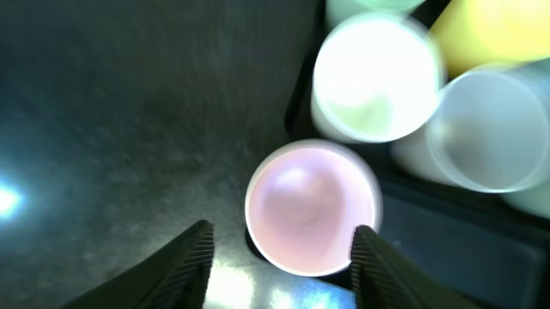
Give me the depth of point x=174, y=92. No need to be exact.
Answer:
Maybe 26 cm.
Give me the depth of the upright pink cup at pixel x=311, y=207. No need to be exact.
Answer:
Maybe 17 cm.
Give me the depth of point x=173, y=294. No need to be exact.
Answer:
Maybe 7 cm.
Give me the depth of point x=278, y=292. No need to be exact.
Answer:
Maybe 24 cm.
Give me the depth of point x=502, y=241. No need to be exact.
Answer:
Maybe 24 cm.
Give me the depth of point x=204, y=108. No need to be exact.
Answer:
Maybe 26 cm.
